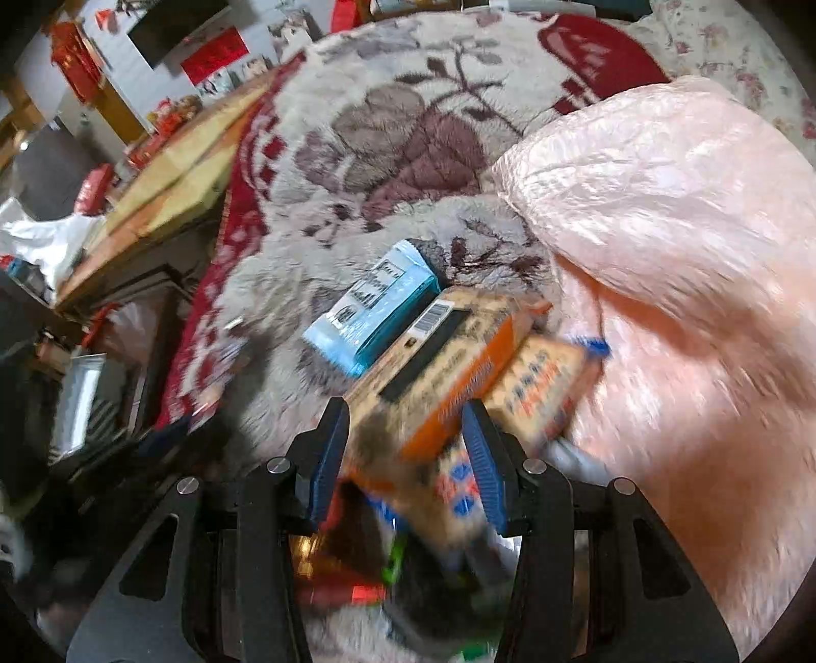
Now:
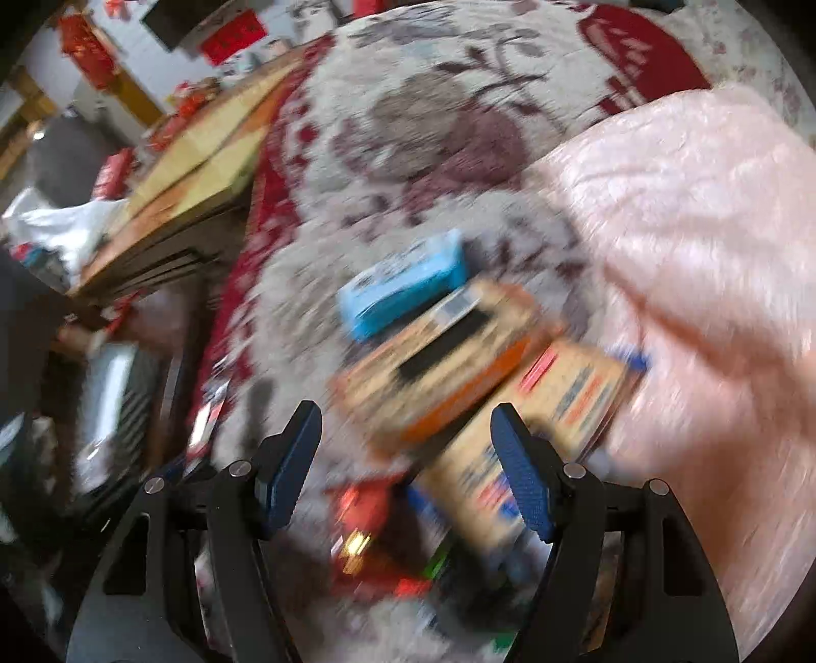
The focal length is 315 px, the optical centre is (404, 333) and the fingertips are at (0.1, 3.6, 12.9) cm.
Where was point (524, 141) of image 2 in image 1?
[480, 145]
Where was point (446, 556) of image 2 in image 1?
[401, 557]
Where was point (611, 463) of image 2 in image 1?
[574, 456]
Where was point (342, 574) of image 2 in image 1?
[296, 581]
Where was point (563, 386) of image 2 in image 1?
[519, 376]
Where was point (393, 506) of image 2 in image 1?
[346, 505]
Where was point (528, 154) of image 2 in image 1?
[486, 158]
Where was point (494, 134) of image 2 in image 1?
[451, 140]
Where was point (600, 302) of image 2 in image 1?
[557, 294]
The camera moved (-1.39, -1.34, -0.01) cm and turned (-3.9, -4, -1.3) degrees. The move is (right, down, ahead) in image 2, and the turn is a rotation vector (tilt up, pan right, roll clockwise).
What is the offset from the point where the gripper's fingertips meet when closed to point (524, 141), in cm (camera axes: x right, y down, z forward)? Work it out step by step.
In image 1: (480, 145)
Lens distortion: too large to triangulate
Depth by eye ≈ 20.0 cm
Right of the camera ≈ 9.4 cm
Down from the camera ≈ -15.1 cm
Offset = (right, down, depth) - fingertips = (9.4, -15.1, 20.0) - (0.1, 3.6, 12.9) = (9.3, -18.7, 7.1) cm
Between the fingers? no
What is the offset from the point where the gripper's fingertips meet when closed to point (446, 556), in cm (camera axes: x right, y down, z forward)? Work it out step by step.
In image 1: (401, 557)
Lens distortion: too large to triangulate
Depth by eye ≈ 11.4 cm
Right of the camera ≈ 1.9 cm
Down from the camera ≈ 9.9 cm
Offset = (right, down, depth) - fingertips = (1.9, 9.9, 11.4) - (0.1, 3.6, 12.9) = (1.8, 6.3, -1.5) cm
Between the fingers? no
